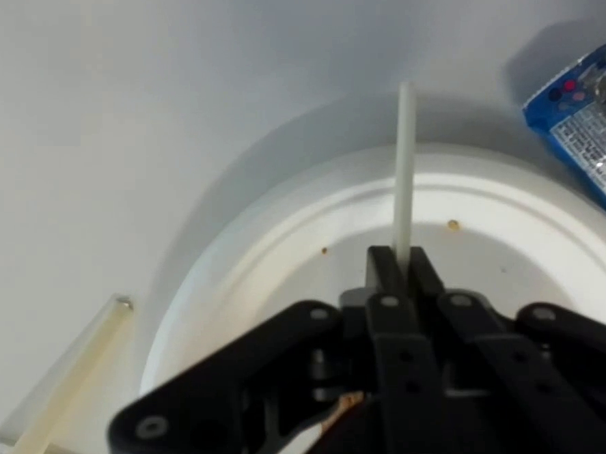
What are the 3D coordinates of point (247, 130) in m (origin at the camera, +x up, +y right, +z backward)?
(0.039, -0.022, -0.203)

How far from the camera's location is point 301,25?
0.21 meters

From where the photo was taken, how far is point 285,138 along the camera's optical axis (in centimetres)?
20.4

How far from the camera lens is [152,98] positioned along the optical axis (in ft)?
0.66

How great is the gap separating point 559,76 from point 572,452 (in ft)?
0.56

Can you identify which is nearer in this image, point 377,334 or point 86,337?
point 377,334

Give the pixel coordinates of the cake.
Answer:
[343,406]

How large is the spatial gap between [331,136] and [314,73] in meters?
0.03

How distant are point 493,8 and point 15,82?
19.7cm

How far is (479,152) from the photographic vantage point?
0.19 m

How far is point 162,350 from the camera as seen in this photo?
0.18m

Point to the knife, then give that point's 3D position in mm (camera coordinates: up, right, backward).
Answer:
(403, 173), at (19, 35, -173)

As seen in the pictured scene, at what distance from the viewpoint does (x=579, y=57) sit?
21.6 centimetres

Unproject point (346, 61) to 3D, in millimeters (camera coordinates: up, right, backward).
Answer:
(68, 18, -207)

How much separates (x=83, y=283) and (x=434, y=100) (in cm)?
16.1

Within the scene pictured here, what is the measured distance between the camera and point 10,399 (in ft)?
0.64

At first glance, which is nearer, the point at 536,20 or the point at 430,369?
the point at 430,369

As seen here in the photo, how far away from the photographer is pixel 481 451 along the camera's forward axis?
0.267 ft
